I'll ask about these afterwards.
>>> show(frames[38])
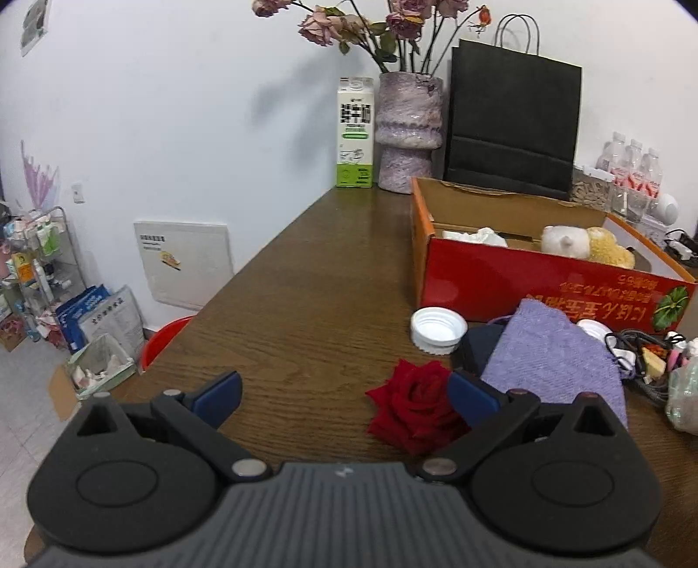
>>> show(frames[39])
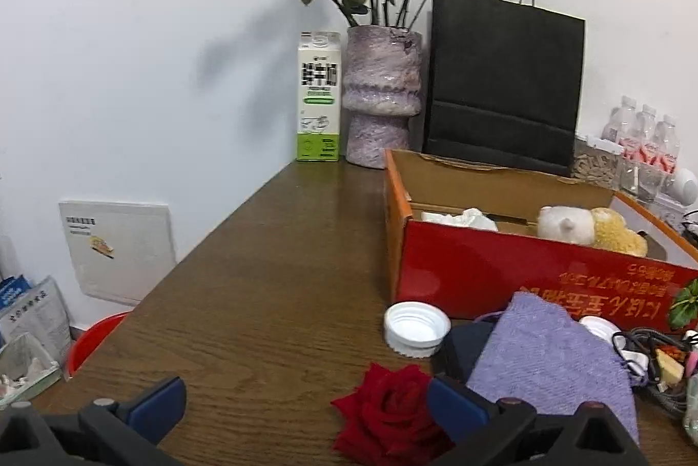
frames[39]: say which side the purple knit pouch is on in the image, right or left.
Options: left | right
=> right
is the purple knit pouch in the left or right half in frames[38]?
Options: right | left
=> right
